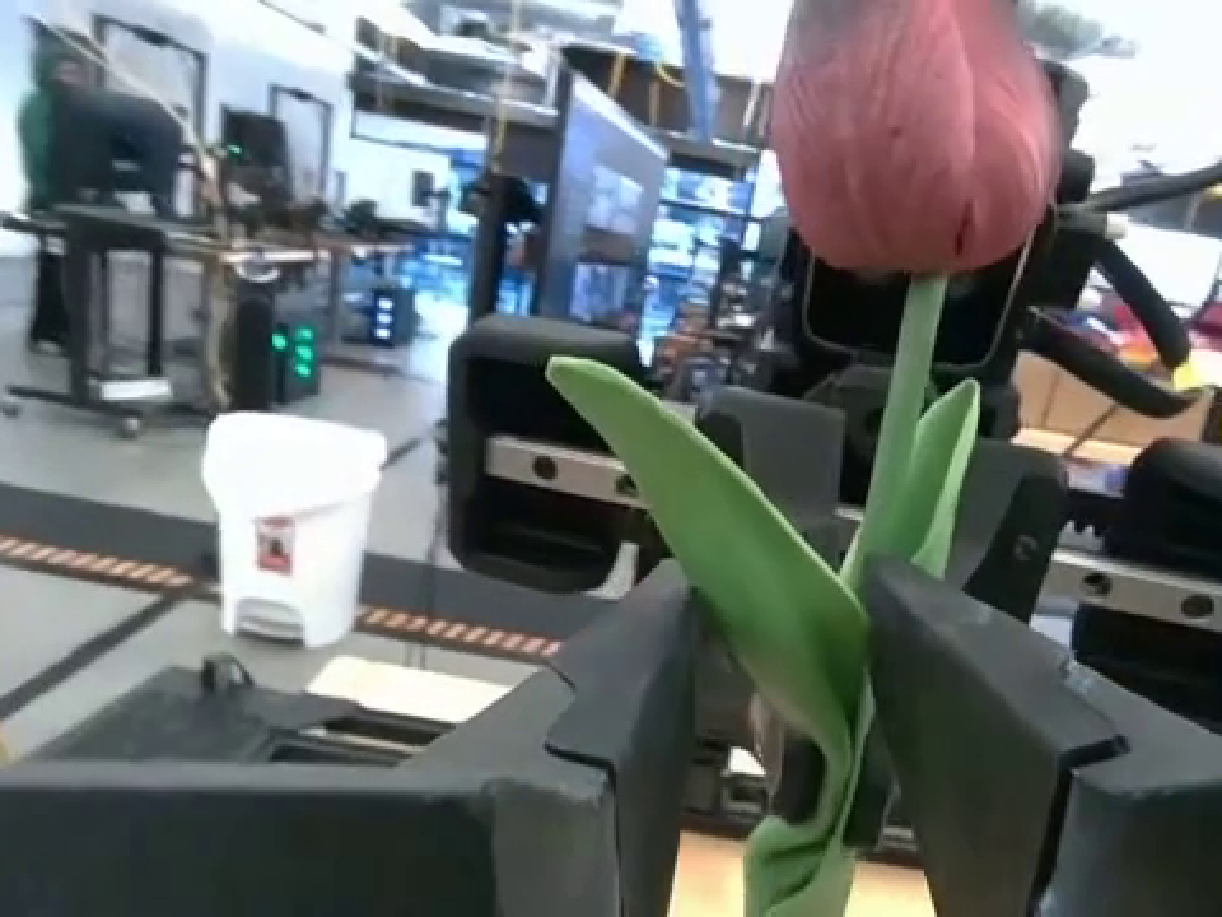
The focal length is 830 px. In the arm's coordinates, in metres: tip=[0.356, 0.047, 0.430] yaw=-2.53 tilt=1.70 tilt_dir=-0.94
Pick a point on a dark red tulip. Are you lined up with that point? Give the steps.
Dark red tulip: pixel (912, 138)
Spot straight below the gripper: (761, 718)
Offset right in the picture ≈ 0.003 m
Offset up in the picture ≈ -0.002 m
Picture right, in the arm's axes = (cos(yaw), sin(yaw)) = (cos(-2.53), sin(-2.53)) = (-0.819, -0.574)
Picture up, in the arm's axes = (-sin(yaw), cos(yaw)) = (0.574, -0.819)
Move = offset right × picture right + offset up × picture up = 0.003 × (-0.819, -0.574) + (-0.002) × (0.574, -0.819) = (-0.004, 0.000) m
Target = tip + move = (0.356, 0.047) + (-0.004, 0.000) = (0.352, 0.047) m
Length of the move = √((-0.004)² + 0.000²) = 0.004 m
Lined up (within 0.02 m)? 0.004 < 0.02, so yes
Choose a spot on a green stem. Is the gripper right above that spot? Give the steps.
Green stem: pixel (922, 304)
Spot straight below the gripper: (761, 718)
Offset right in the picture ≈ 0.011 m
Offset up in the picture ≈ 0.007 m
Picture right, in the arm's axes = (cos(yaw), sin(yaw)) = (cos(-2.53), sin(-2.53)) = (-0.819, -0.574)
Picture up, in the arm's axes = (-sin(yaw), cos(yaw)) = (0.574, -0.819)
Move = offset right × picture right + offset up × picture up = 0.011 × (-0.819, -0.574) + 0.007 × (0.574, -0.819) = (-0.005, -0.012) m
Target = tip + move = (0.356, 0.047) + (-0.005, -0.012) = (0.351, 0.035) m
Length of the move = √((-0.005)² + (-0.012)²) = 0.013 m
Lined up (within 0.02 m)? 0.013 < 0.02, so yes
